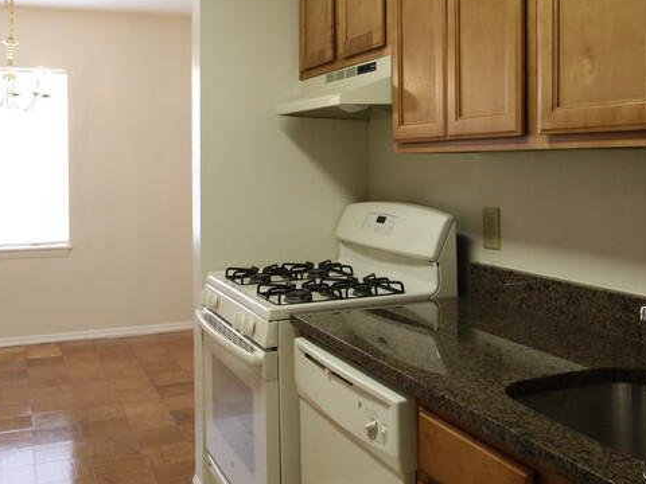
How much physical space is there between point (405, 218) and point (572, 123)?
985 millimetres

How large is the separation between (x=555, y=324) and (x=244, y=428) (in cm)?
102

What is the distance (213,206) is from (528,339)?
1333 mm

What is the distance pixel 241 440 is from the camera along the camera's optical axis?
2.38 m

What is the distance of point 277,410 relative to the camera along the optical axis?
7.09 feet

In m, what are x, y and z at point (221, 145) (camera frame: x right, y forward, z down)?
(-0.38, 2.69, -0.35)

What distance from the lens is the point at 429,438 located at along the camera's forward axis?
148cm

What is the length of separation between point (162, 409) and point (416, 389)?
9.04ft

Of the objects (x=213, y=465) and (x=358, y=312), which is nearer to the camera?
(x=358, y=312)

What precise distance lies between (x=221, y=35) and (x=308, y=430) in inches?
57.8

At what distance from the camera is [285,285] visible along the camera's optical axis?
2.33 meters

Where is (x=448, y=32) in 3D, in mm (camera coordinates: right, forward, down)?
(327, 1925, -545)

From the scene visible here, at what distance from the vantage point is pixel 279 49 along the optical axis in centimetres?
278

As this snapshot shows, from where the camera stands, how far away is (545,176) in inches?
82.2

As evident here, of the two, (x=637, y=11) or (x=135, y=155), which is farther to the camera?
(x=135, y=155)

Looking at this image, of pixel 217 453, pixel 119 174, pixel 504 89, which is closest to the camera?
pixel 504 89

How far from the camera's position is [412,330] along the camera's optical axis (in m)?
1.88

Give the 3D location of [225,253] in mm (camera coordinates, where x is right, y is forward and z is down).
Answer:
(-364, 2728, 43)

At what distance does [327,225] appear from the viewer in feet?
9.50

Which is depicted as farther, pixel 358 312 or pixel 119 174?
pixel 119 174

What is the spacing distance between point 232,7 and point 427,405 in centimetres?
177

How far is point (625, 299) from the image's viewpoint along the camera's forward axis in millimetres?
1809

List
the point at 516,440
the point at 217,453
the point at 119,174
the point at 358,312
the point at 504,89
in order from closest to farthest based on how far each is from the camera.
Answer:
the point at 516,440, the point at 504,89, the point at 358,312, the point at 217,453, the point at 119,174
